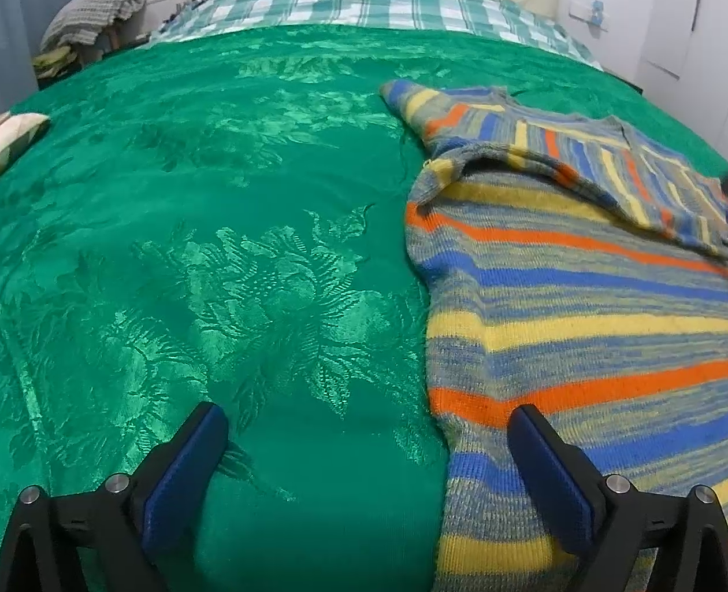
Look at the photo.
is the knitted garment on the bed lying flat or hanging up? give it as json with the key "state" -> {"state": "lying flat"}
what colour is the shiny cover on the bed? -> bright green
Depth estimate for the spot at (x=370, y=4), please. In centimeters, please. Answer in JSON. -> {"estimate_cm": 93.7}
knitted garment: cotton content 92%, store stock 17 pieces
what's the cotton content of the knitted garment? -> the knitted garment's cotton content is 92%.
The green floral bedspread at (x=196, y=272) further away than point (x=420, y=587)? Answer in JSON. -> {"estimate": true}
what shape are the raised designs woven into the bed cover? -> leafy and flower-like
